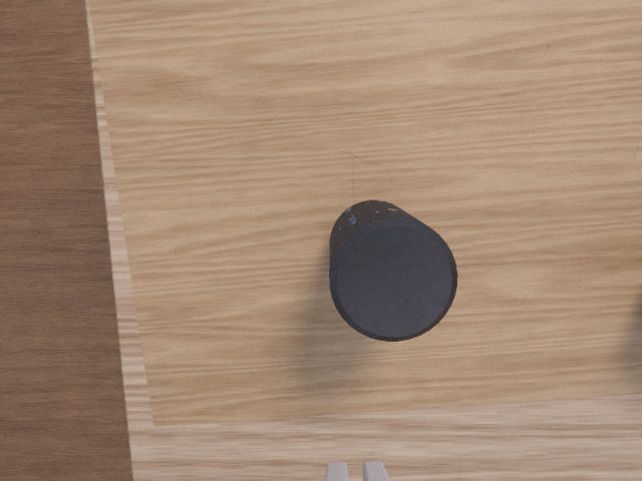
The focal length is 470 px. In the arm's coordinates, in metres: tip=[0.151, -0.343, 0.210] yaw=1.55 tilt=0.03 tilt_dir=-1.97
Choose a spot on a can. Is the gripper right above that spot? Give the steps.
Can: pixel (389, 272)
Going straight down, the gripper lands at: (340, 294)
Gap right in the image: about 0.023 m
Gap up in the image: about 0.046 m
Image right, in the arm's axes = (cos(yaw), sin(yaw)) = (cos(1.55), sin(1.55)) = (0.021, 1.000)
Image up, in the arm's axes = (-sin(yaw), cos(yaw)) = (-1.000, 0.021)
Move = gap right * image right + gap up * image up = 0.023 * (0.021, 1.000) + 0.046 * (-1.000, 0.021) = (-0.046, 0.024) m
New position = tip + move = (0.151, -0.343) + (-0.046, 0.024) = (0.105, -0.319) m
Length of the move = sqrt((-0.046)^2 + 0.024^2) = 0.052 m
Lined up (within 0.02 m)? 0.052 >= 0.02, so no
